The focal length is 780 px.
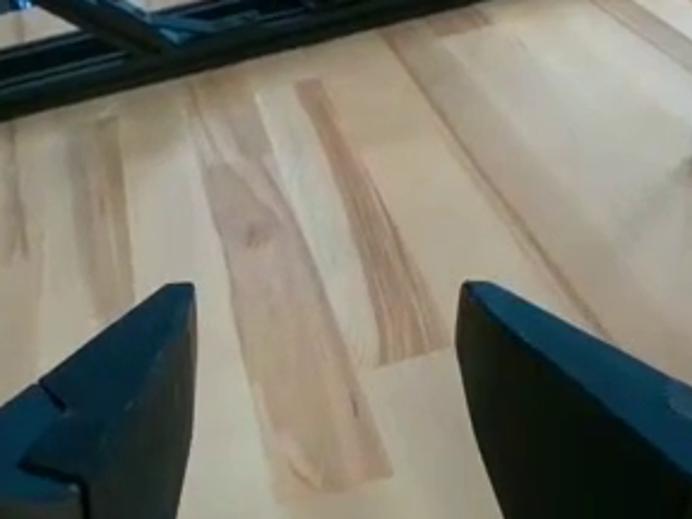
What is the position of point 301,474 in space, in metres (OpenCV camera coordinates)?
(-0.017, 0.078, 0.291)

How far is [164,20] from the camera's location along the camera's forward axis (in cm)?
50.4

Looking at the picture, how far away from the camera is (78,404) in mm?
69

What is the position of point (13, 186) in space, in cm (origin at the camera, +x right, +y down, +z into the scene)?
(-19.7, -4.3, 44.2)

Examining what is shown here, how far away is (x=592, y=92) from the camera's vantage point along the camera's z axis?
44.8cm

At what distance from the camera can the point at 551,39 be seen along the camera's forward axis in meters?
0.49

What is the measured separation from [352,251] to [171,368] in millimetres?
294

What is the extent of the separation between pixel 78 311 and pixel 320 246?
0.12 meters

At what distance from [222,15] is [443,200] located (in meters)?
0.25

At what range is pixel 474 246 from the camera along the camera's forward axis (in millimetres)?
369

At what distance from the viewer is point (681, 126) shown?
41.7 centimetres

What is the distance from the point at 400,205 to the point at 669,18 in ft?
0.79

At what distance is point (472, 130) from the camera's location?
17.08 inches

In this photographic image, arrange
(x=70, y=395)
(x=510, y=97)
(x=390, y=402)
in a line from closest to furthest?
(x=70, y=395)
(x=390, y=402)
(x=510, y=97)

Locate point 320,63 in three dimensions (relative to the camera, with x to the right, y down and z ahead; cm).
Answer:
(-1.7, -13.0, 50.8)

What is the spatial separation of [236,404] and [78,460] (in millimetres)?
260

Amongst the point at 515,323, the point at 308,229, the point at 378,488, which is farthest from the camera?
the point at 308,229

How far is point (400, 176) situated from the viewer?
412mm

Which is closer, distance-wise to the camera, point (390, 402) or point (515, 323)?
point (515, 323)

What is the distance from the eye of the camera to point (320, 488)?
0.29 metres

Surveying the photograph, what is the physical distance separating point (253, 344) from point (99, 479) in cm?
27.9

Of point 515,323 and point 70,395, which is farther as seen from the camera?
point 515,323

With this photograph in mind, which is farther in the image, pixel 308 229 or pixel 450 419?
pixel 308 229
